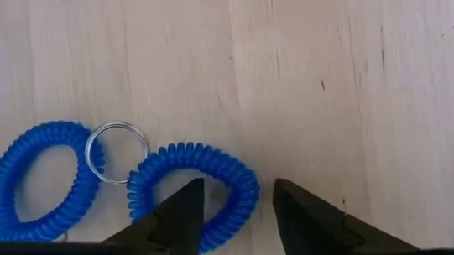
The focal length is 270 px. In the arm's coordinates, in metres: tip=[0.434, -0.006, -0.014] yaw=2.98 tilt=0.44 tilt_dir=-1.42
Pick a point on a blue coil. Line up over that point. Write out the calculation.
Blue coil: pixel (227, 169)
Spot straight below the gripper: (240, 192)
Offset right in the picture ≈ -0.004 m
Offset up in the picture ≈ 0.010 m
Picture right, in the arm's axes = (cos(yaw), sin(yaw)) = (cos(2.98), sin(2.98)) = (-0.987, 0.161)
Picture up, in the arm's axes = (-sin(yaw), cos(yaw)) = (-0.161, -0.987)
Move = offset right × picture right + offset up × picture up = -0.004 × (-0.987, 0.161) + 0.010 × (-0.161, -0.987) = (0.002, -0.011) m
New position = tip + move = (0.434, -0.006) + (0.002, -0.011) = (0.436, -0.017) m
Distance to move = √(0.002² + (-0.011)²) = 0.011 m
Lined up to begin with (within 0.02 m)? 0.011 < 0.02, so yes
